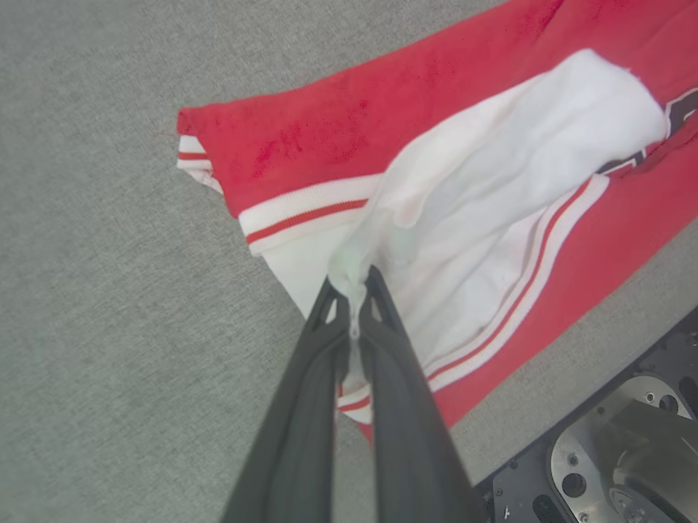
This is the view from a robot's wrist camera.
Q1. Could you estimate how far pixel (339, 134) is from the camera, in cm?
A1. 17.7 centimetres

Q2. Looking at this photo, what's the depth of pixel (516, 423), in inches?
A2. 7.6 inches

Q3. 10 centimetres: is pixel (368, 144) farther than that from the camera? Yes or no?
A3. Yes

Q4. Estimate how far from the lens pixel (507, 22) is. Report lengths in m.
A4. 0.181 metres

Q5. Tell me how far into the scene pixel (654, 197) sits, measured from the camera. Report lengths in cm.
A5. 18.1 centimetres

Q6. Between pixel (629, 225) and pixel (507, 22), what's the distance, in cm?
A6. 12.9 centimetres

